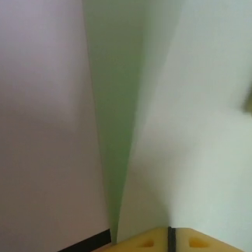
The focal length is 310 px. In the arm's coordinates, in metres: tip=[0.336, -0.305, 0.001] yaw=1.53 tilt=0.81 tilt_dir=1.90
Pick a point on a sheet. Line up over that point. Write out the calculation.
Sheet: at (215, 113)
Spot straight below the gripper: (164, 239)
Error right in the image: about 0.023 m
Error up in the image: about 0.037 m
Image right, in the arm's axes = (cos(yaw), sin(yaw)) = (cos(1.53), sin(1.53)) = (0.041, 0.999)
Image up, in the arm's axes = (-sin(yaw), cos(yaw)) = (-0.999, 0.041)
Move = error right * image right + error up * image up = 0.023 * (0.041, 0.999) + 0.037 * (-0.999, 0.041) = (-0.036, 0.024) m
Goal = tip + move = (0.336, -0.305) + (-0.036, 0.024) = (0.300, -0.281) m
Length of the move = sqrt((-0.036)^2 + 0.024^2) = 0.043 m
Lined up already (within 0.02 m)? 0.043 >= 0.02, so no
